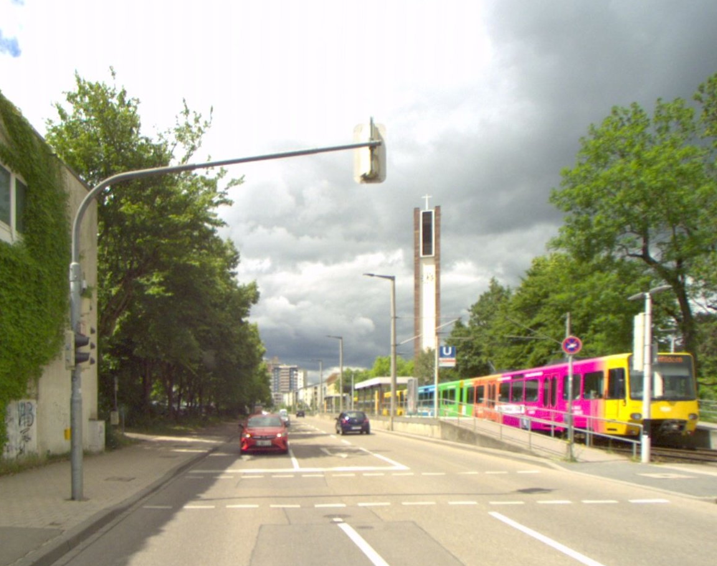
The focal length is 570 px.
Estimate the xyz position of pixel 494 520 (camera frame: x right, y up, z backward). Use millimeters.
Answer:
(1937, -3416, -8182)

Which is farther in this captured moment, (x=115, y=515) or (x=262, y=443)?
(x=262, y=443)

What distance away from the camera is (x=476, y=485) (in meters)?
11.8

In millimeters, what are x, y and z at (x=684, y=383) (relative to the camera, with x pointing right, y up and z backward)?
(11856, -4016, -23886)

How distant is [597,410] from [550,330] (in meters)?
19.5

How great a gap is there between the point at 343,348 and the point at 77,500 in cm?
5637

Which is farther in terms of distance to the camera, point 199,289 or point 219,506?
point 199,289

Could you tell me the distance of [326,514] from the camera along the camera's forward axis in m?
8.62

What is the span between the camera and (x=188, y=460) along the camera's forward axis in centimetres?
1638

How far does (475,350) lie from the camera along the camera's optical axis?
52.8 m

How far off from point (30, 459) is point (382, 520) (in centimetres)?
928

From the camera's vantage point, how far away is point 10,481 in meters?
10.3

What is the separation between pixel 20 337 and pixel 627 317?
1445 inches

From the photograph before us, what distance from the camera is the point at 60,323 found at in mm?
14325

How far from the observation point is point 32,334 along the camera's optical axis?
41.0 feet

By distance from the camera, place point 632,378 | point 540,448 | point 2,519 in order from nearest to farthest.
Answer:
1. point 2,519
2. point 540,448
3. point 632,378

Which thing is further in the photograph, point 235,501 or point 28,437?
point 28,437

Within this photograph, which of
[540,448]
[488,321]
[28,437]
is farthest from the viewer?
[488,321]

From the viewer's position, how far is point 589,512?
905 centimetres

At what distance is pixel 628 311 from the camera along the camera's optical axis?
3618cm

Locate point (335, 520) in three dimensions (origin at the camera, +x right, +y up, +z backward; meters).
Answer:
(-0.33, -3.52, -8.08)

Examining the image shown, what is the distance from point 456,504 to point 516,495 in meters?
1.55

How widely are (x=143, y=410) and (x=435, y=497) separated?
81.2ft
